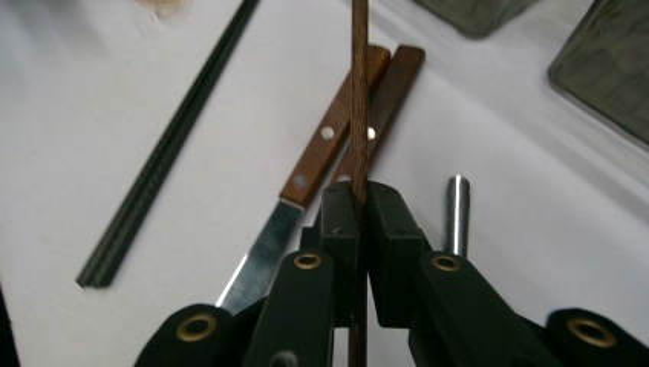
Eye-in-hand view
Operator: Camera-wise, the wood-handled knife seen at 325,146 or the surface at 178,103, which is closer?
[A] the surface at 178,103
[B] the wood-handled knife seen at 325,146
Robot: [B]
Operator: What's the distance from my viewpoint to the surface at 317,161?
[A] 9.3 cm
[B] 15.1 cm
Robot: [B]
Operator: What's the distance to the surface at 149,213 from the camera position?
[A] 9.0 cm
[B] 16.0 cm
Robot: [B]
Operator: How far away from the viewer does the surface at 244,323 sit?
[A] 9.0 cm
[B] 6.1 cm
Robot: [B]
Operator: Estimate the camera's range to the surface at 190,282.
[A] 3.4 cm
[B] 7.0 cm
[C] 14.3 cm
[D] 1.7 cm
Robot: [C]
